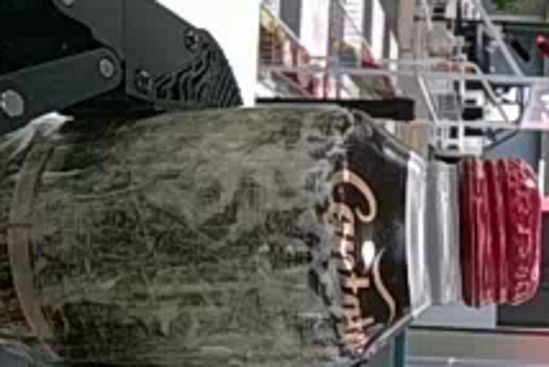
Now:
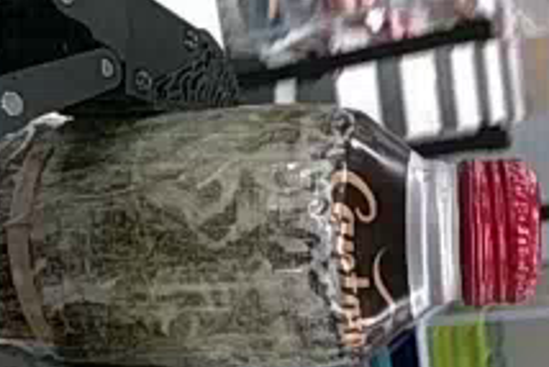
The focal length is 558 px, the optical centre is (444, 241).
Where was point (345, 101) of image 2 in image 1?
hidden
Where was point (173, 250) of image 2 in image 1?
moved
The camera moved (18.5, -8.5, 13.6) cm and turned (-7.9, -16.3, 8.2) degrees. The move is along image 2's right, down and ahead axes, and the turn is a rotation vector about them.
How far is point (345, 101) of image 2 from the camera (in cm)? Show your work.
In image 1: hidden, so can't triangulate
Depth ≈ 263.7 cm
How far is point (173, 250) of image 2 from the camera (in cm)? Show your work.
In image 1: it moved, so can't triangulate
Depth ≈ 13.0 cm
